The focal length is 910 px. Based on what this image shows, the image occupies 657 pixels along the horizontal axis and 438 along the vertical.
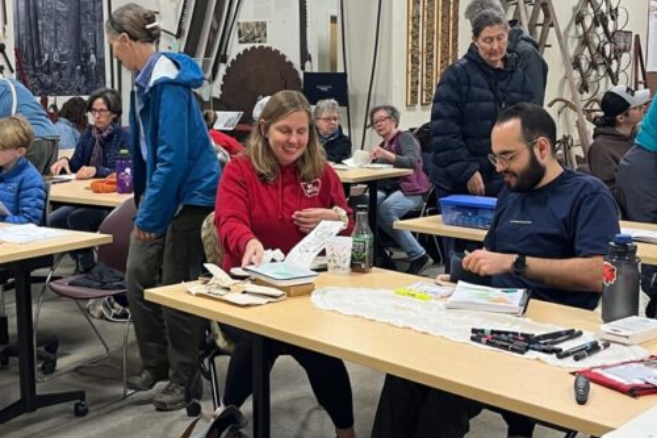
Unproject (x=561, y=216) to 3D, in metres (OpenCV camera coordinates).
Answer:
(0.72, -0.01, 2.87)

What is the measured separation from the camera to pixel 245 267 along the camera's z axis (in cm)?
296

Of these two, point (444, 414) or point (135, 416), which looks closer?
point (444, 414)

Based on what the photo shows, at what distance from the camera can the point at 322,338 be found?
93.0 inches

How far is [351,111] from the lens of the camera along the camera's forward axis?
7788mm

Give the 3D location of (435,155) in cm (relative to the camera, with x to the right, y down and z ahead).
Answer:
(52, -31, 444)

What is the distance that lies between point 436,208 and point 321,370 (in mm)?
3804

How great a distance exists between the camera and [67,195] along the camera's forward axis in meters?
5.07

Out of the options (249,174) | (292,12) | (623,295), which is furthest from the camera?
(292,12)

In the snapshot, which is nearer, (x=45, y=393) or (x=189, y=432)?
(x=189, y=432)

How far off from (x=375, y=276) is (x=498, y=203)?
0.48 m

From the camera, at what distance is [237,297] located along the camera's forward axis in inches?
108

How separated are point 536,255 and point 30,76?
5.58 meters

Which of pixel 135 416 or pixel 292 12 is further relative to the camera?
pixel 292 12

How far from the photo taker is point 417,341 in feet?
7.69

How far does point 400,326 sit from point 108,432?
5.48 feet

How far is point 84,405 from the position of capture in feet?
12.5

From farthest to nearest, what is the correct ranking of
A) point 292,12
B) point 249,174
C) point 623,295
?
1. point 292,12
2. point 249,174
3. point 623,295

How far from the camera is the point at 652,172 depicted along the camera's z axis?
4.08 m

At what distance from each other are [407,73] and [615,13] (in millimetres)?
4729

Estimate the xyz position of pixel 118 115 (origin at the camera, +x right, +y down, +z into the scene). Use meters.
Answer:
(-1.34, -0.67, 5.78)

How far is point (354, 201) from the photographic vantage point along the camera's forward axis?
458 cm

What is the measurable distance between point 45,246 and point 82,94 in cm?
470
